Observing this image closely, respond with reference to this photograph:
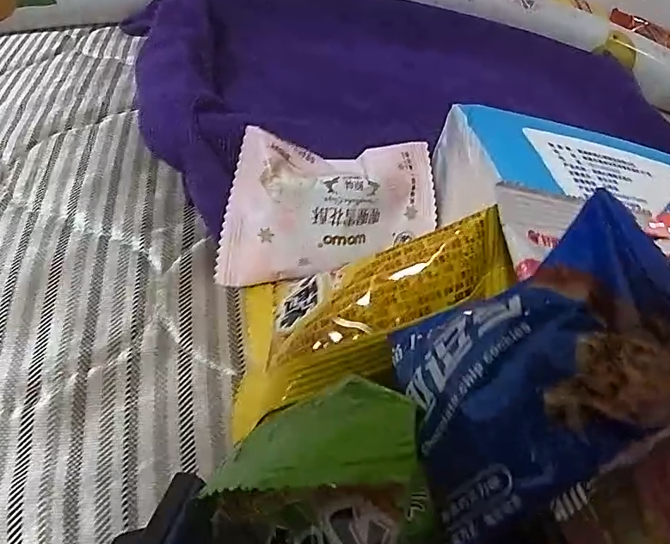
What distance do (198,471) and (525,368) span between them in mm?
91

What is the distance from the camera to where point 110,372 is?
146 millimetres

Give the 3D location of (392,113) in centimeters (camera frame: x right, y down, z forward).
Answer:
(3.1, -8.8, 28.0)

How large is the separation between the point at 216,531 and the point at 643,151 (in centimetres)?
21.8

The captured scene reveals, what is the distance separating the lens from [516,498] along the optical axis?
0.260 feet

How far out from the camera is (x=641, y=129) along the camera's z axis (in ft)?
1.112

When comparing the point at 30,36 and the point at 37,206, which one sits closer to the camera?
the point at 37,206

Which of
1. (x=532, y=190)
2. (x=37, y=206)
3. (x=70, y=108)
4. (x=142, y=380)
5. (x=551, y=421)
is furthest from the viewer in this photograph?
(x=70, y=108)

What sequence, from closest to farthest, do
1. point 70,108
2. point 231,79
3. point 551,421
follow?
point 551,421 → point 70,108 → point 231,79

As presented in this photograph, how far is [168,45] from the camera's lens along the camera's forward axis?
22.3 centimetres

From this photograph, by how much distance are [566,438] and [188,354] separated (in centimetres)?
11.5

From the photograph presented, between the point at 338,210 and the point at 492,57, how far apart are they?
27.2 cm

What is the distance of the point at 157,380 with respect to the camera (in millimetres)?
148

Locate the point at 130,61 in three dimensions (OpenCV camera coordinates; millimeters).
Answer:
(-122, -132, 288)

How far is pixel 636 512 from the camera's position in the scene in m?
0.095

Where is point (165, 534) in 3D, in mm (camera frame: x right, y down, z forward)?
(-31, 46, 83)

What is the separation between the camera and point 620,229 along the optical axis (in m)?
0.085

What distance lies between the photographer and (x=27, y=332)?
0.149 m

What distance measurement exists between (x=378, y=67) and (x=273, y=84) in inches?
3.18

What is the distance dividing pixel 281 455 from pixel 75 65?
28.4 cm

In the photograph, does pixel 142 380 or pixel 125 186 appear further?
pixel 125 186

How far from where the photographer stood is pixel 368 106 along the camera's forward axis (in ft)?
0.916

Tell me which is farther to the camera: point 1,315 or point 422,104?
point 422,104
